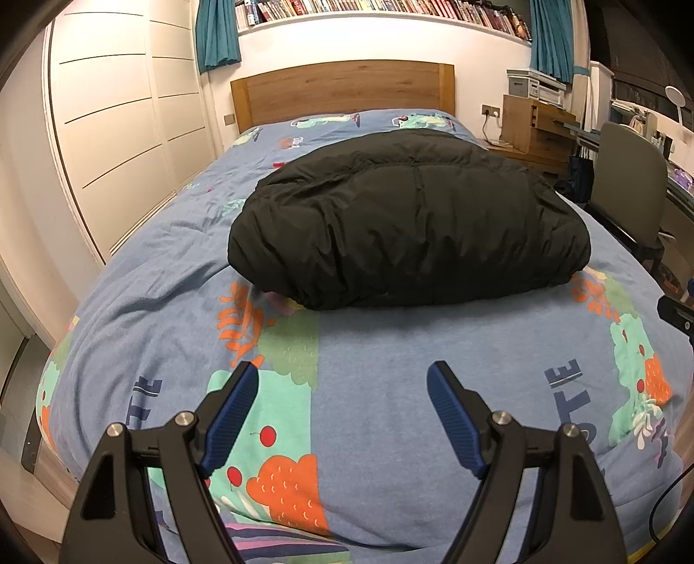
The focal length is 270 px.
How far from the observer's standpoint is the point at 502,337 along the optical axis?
0.258 meters

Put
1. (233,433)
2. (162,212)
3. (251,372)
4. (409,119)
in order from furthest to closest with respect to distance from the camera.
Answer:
(409,119) → (162,212) → (251,372) → (233,433)

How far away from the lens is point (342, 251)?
0.252 metres

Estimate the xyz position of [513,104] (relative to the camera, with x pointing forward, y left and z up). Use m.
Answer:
(1.260, -1.221, 1.347)

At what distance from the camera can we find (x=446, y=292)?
0.275 metres

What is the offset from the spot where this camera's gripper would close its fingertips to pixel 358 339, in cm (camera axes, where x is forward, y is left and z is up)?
(15.5, -1.6, -1.7)

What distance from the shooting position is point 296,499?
0.567ft

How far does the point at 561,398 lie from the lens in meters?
0.193

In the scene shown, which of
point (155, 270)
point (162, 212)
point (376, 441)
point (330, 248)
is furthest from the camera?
point (162, 212)

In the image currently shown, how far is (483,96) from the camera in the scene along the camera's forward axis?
4.503ft

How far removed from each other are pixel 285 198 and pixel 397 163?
138mm

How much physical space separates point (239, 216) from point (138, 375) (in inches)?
9.98

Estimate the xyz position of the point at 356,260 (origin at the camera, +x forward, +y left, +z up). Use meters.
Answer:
(0.251, -0.012, 0.030)

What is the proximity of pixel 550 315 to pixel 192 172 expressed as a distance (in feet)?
6.048

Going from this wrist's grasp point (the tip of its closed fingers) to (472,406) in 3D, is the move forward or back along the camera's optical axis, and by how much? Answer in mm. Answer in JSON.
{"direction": "back", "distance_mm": 53}

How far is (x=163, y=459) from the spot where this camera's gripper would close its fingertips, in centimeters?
9.5

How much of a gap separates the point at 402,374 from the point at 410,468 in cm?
9.4

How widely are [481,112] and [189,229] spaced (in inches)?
81.26

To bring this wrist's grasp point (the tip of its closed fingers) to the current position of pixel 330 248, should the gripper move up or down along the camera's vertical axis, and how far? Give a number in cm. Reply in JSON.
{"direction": "up", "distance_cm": 7.6}

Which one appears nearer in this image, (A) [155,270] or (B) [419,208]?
(B) [419,208]

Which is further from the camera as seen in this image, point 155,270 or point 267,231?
point 155,270

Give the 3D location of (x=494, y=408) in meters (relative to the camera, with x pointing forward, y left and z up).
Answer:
(0.204, -0.142, -0.110)

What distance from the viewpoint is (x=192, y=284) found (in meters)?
0.389

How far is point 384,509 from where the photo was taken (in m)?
0.160

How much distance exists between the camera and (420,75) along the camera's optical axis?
1298 mm

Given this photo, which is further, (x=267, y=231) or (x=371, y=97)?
(x=371, y=97)

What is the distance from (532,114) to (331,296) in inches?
75.14
